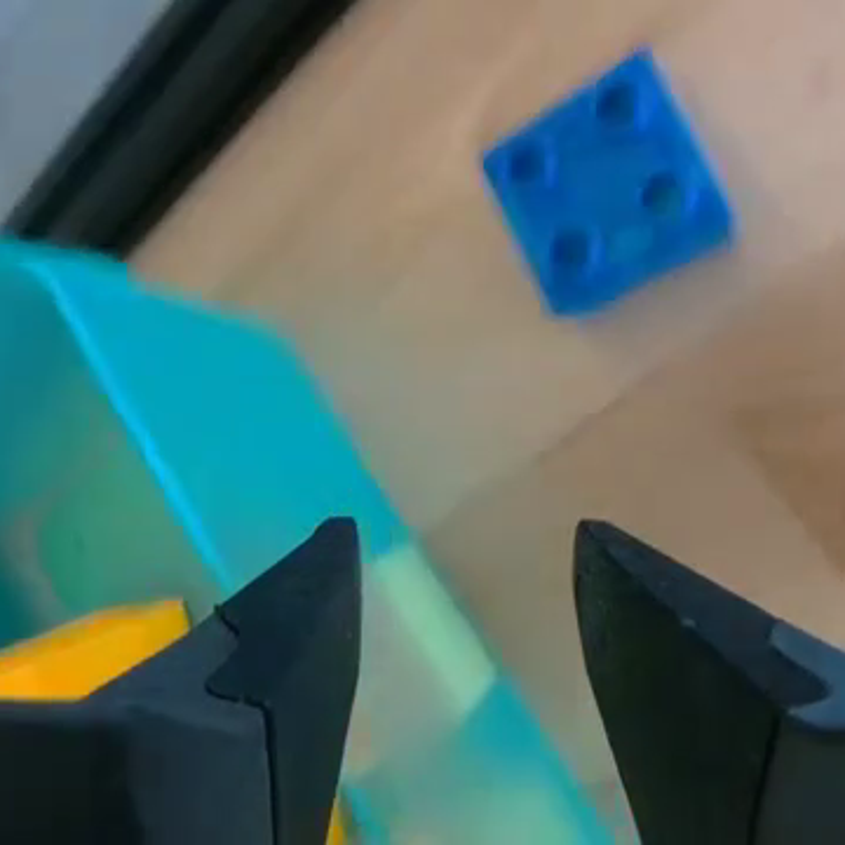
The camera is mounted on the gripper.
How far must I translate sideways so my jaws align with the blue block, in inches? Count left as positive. -0.9
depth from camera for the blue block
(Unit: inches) 4.7
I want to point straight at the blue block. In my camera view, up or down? up
